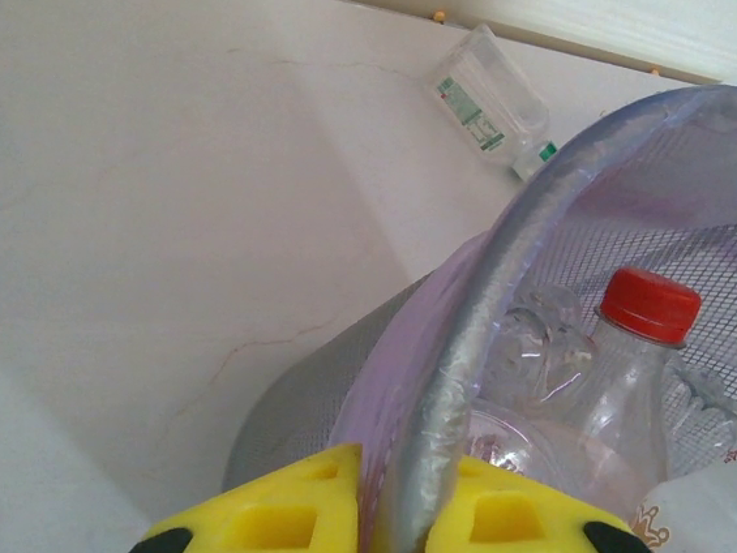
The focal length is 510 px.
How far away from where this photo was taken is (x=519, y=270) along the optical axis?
8.2cm

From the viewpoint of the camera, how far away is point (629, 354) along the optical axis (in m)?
0.196

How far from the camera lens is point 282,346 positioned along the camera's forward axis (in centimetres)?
34.5

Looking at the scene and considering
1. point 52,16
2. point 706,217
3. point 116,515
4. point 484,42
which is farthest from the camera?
point 484,42

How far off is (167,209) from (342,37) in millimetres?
216

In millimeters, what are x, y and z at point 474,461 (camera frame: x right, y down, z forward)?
(17, 30, 82)

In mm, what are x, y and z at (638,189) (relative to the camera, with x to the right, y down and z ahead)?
(84, -27, 157)

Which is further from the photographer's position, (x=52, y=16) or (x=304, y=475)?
(x=52, y=16)

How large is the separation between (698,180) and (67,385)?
315mm

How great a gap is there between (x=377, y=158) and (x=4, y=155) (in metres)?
0.251

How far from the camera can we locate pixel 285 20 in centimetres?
41.4

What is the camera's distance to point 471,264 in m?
0.085

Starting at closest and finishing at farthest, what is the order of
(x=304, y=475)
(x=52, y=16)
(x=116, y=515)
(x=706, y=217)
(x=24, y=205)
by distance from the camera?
(x=304, y=475)
(x=706, y=217)
(x=116, y=515)
(x=24, y=205)
(x=52, y=16)

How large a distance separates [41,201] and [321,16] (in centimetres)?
26.4

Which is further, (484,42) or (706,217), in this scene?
(484,42)

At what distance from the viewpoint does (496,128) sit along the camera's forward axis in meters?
0.420

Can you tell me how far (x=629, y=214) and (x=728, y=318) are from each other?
7.9 cm

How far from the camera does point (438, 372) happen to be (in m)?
0.074

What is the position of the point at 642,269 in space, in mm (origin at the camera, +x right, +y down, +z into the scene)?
(104, -3, 191)

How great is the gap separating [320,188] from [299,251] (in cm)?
5.4

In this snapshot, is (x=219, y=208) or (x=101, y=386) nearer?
(x=101, y=386)

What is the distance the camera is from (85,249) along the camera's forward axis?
0.309m

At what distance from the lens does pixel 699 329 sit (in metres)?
0.214
